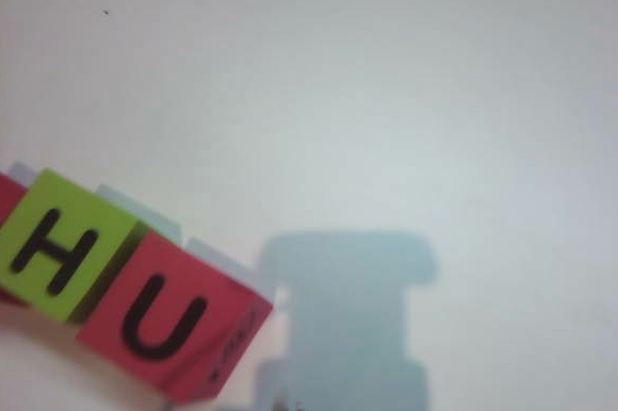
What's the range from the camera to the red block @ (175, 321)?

That's 18.7 centimetres.

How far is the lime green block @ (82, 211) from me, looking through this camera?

20.2 centimetres from the camera.

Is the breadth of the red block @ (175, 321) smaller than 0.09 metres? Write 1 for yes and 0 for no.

1

